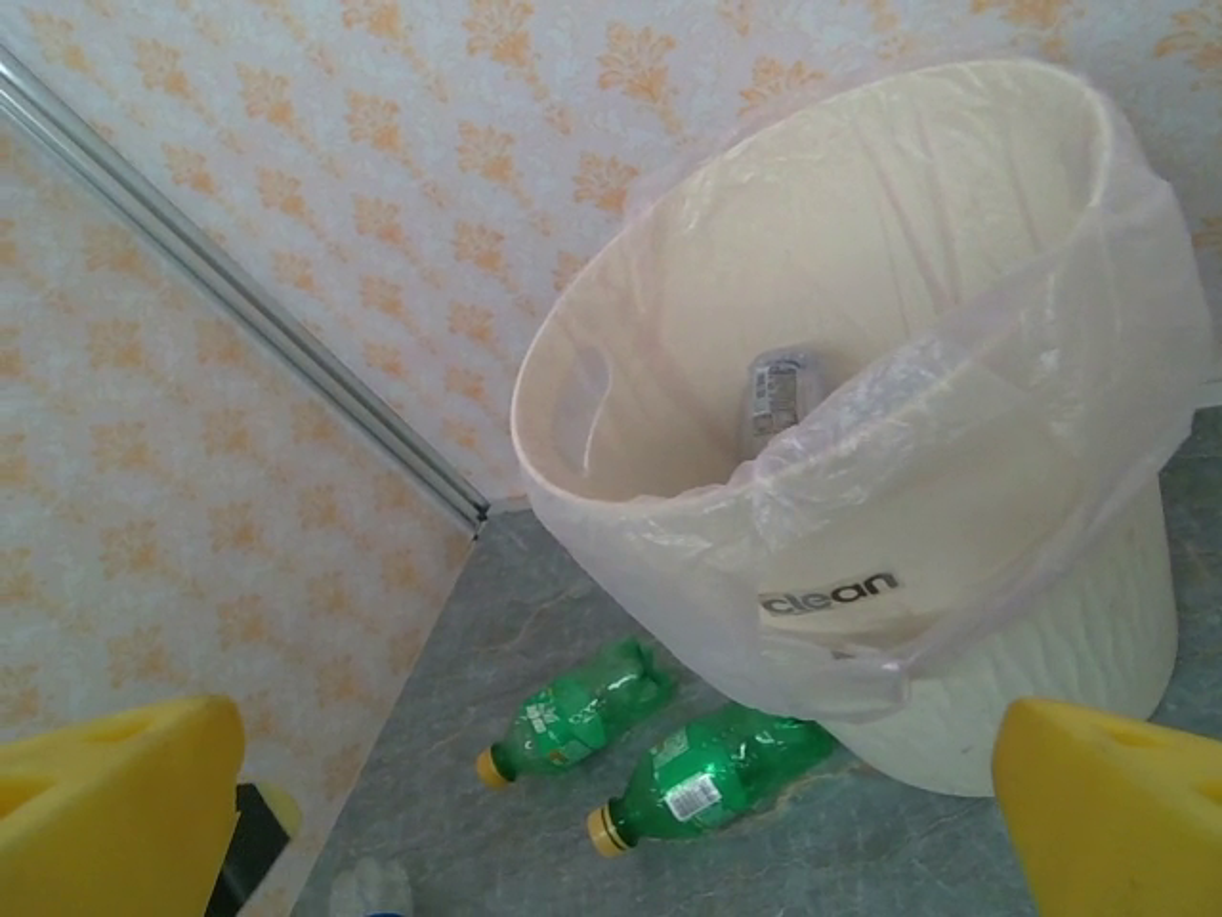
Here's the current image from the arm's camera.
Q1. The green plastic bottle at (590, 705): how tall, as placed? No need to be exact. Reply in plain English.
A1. The green plastic bottle at (590, 705) stands 6cm high.

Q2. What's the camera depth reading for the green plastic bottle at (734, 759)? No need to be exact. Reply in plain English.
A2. The green plastic bottle at (734, 759) has a depth from the camera of 45cm.

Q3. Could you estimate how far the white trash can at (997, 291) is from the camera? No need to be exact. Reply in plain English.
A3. The depth at the white trash can at (997, 291) is 18cm.

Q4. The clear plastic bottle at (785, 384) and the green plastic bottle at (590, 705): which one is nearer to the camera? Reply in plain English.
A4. Between the clear plastic bottle at (785, 384) and the green plastic bottle at (590, 705), the one more in the foreground is the clear plastic bottle.

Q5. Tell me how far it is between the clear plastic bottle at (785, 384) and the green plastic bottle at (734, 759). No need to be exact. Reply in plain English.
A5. In the real scene, the clear plastic bottle at (785, 384) and the green plastic bottle at (734, 759) are separated by 23cm, point to point.

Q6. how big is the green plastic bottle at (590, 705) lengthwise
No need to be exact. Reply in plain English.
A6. The longest measurement of the green plastic bottle at (590, 705) is around 16cm.

